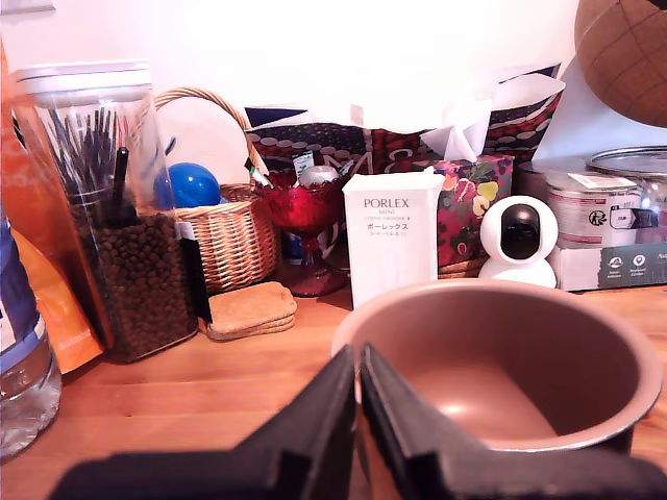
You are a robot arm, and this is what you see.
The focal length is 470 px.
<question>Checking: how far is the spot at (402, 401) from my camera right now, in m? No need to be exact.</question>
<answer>0.09</answer>
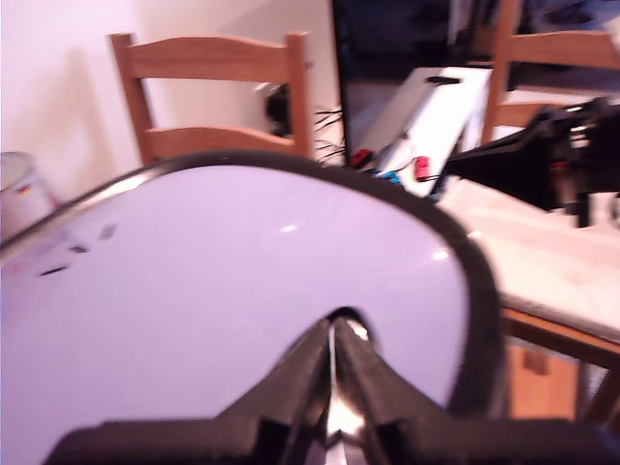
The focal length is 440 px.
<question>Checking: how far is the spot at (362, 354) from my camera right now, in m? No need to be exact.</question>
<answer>0.11</answer>
